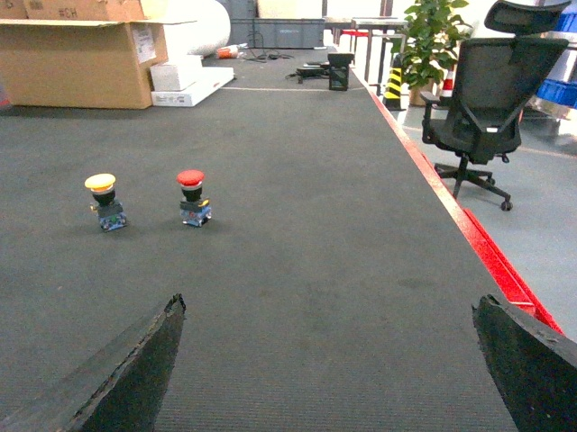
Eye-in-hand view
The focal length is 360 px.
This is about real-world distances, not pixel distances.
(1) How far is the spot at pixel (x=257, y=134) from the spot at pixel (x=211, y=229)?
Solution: ~47.5 centimetres
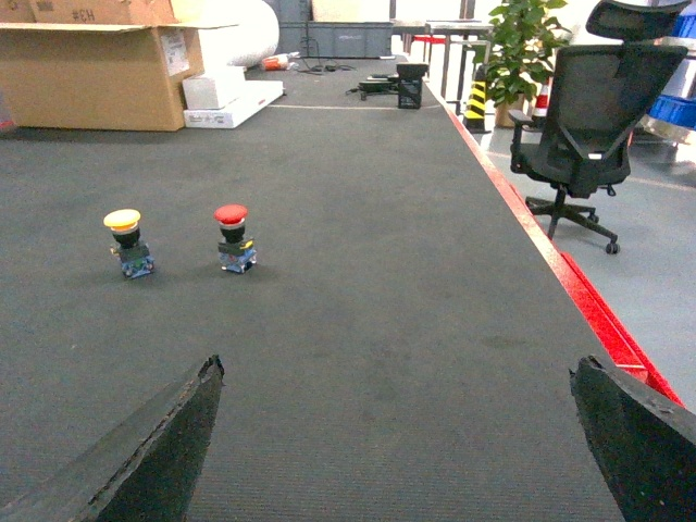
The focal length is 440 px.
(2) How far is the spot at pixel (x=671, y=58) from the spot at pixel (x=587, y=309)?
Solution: ~181.8 centimetres
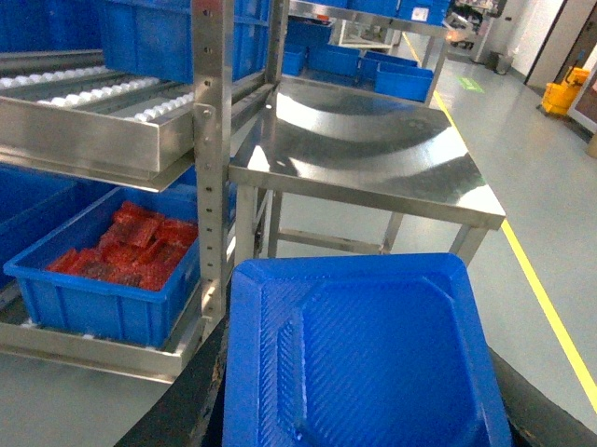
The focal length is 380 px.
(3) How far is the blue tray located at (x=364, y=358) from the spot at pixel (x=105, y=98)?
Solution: ~83.7 centimetres
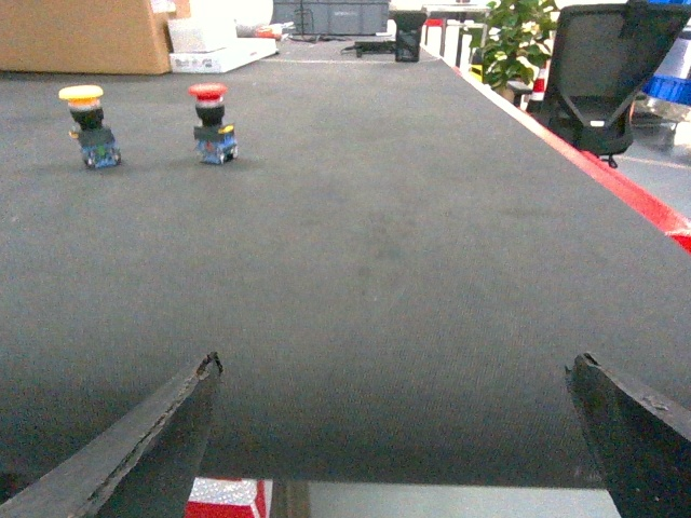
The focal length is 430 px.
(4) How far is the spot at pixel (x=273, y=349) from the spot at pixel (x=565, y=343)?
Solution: ~16.0 centimetres
